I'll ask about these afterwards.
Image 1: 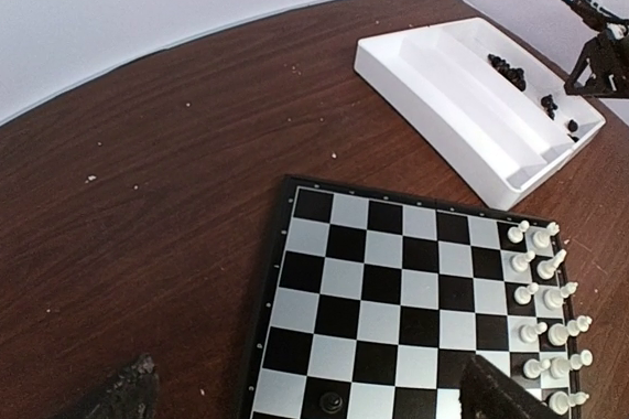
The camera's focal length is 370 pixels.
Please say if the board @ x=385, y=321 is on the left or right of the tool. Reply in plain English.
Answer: Confirmed: right.
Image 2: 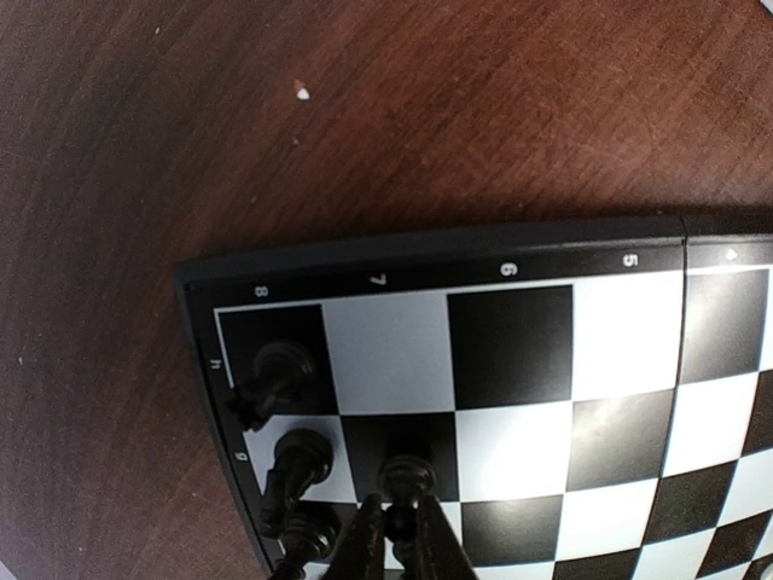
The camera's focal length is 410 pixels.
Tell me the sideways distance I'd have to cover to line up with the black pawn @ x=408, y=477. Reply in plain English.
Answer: Best guess: 0.2 cm right.
